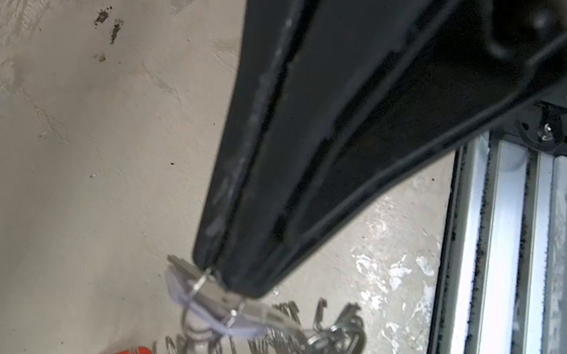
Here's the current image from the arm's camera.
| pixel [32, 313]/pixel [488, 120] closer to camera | pixel [488, 120] |
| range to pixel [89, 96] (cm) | 33.3 |
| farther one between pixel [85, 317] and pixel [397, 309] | pixel [397, 309] |
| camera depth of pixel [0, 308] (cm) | 27.7 |
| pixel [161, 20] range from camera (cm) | 36.6 |
